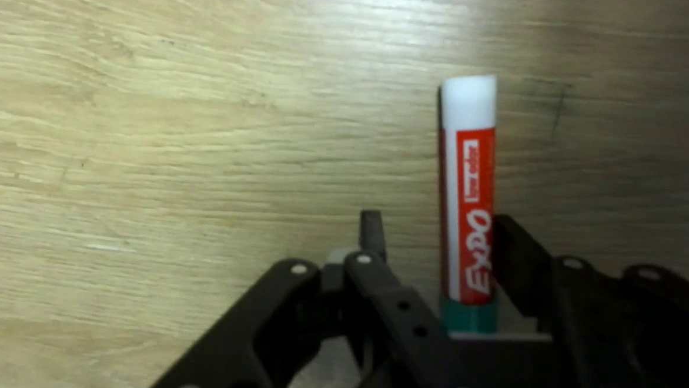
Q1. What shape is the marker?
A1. a long, thin cylinder

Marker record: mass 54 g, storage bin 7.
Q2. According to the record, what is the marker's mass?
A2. 54 g

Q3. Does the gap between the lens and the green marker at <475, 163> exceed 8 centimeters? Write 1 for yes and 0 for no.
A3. 1

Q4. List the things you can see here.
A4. a marker, a black gripper, a wooden surface

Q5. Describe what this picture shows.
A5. A black robot gripper is over a wooden surface, with its fingers on either side of an Expo marker that has a red label and a green end.

